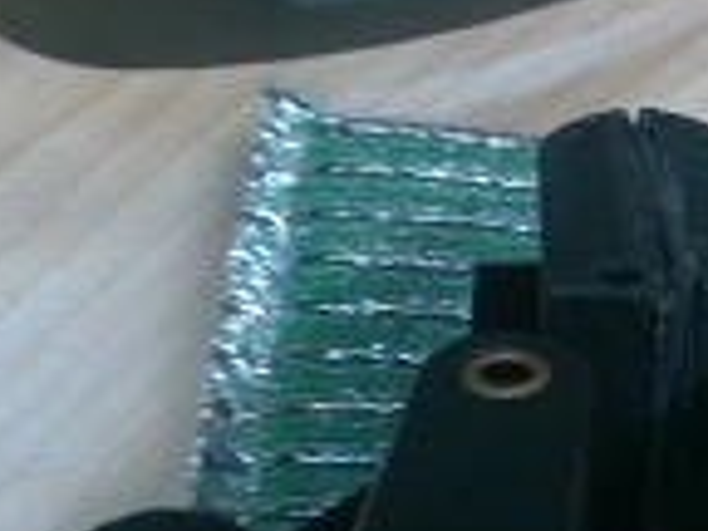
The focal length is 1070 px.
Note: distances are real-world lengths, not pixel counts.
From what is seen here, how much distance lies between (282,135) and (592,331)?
0.289ft

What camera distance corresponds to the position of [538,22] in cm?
16.8

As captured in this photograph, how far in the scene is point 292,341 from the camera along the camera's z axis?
147 mm

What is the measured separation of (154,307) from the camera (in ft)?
0.50

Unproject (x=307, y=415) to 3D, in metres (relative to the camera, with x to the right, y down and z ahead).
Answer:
(-0.005, 0.019, 0.144)

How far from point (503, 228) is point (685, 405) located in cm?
7.2

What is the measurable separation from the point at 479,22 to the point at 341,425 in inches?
2.63

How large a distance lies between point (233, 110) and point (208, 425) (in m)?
0.05

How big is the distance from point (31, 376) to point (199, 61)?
0.167 feet

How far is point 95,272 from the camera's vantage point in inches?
6.10

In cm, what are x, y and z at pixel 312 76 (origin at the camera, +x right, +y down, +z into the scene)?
(-0.6, -2.9, 16.5)

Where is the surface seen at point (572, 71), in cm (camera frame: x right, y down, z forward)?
(3.5, -3.1, 16.4)

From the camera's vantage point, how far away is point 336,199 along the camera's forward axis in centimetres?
15.5

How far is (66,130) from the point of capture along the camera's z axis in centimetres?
16.3

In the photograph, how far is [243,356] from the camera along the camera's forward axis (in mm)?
147

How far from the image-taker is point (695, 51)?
0.17m

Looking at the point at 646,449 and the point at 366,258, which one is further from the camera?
the point at 366,258

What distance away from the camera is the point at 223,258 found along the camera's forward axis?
0.15 meters

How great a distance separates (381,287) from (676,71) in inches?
2.35

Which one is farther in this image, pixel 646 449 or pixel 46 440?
pixel 46 440
